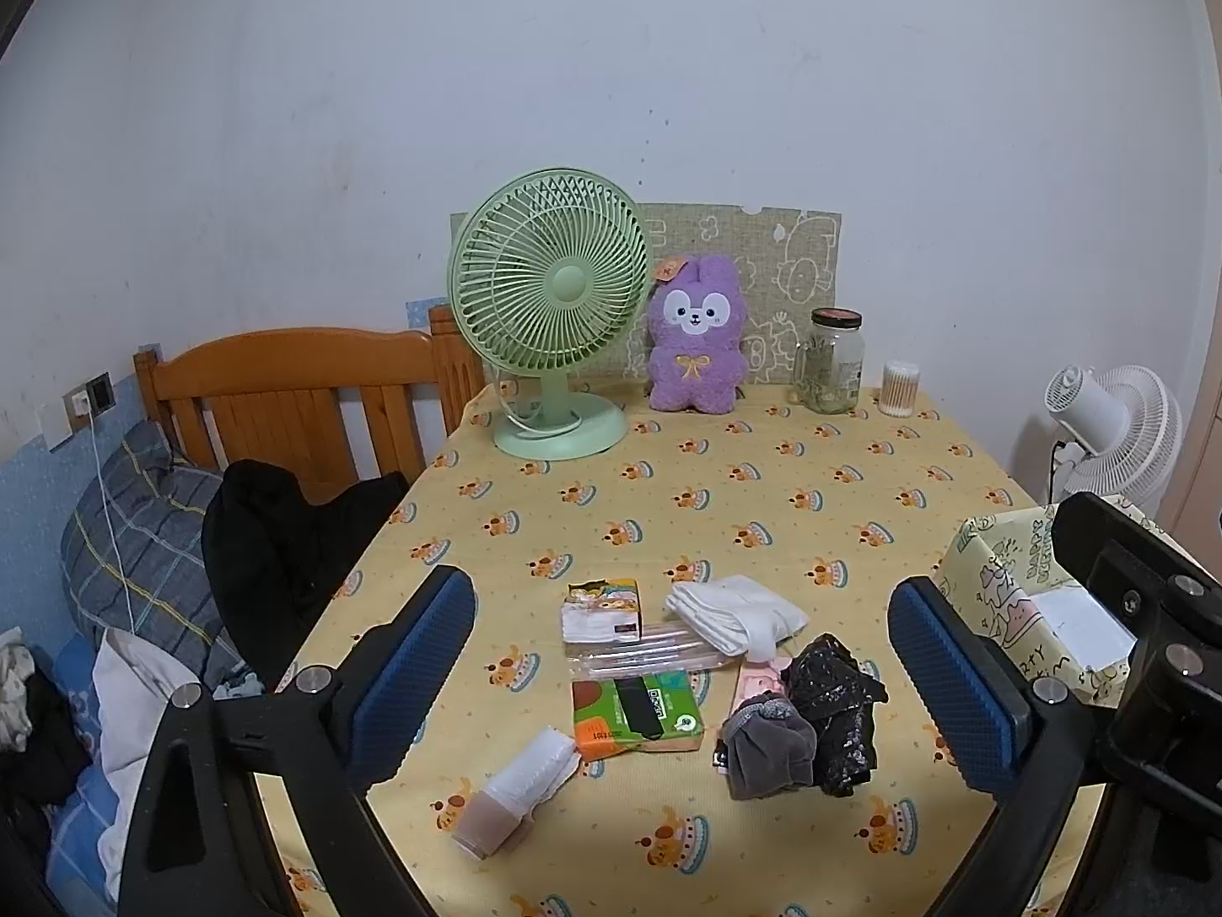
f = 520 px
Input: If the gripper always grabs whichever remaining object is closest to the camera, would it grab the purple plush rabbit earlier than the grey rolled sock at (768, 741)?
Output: No.
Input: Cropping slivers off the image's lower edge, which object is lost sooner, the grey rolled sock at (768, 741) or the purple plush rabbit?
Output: The grey rolled sock.
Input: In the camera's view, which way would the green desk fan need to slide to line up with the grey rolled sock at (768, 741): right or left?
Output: Right.
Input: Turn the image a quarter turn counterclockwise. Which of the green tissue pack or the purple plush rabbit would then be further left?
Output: The purple plush rabbit.
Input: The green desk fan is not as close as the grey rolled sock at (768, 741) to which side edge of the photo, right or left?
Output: Right.
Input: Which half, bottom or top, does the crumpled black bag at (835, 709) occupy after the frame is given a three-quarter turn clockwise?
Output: Top.
